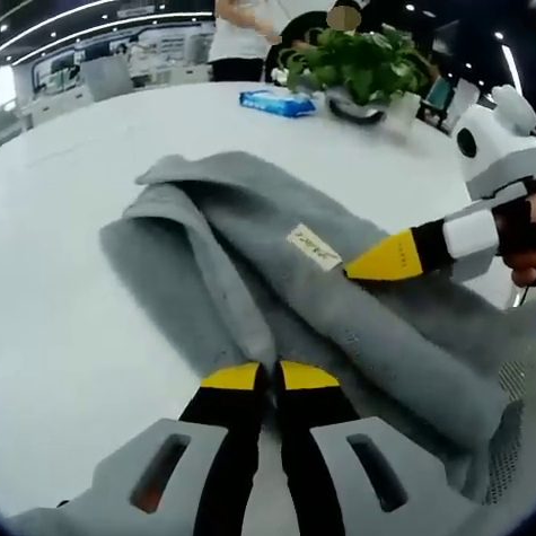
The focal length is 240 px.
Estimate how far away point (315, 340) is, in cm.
12.7
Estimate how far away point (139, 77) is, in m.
1.870
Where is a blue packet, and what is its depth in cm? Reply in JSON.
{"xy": [278, 103], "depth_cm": 45.0}
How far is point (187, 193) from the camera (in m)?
0.171
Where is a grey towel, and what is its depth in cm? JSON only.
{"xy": [266, 271], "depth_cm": 15.0}
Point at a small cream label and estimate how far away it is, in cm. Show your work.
Position in the image: (314, 246)
Edges: (293, 230), (334, 266)
Size in the image = √((334 − 293)² + (266 − 230)²) = 55 px
Real size ≈ 3.7 cm
Depth = focal length × real size / size in the image = 240 × 3.7 / 55 = 16.1 cm
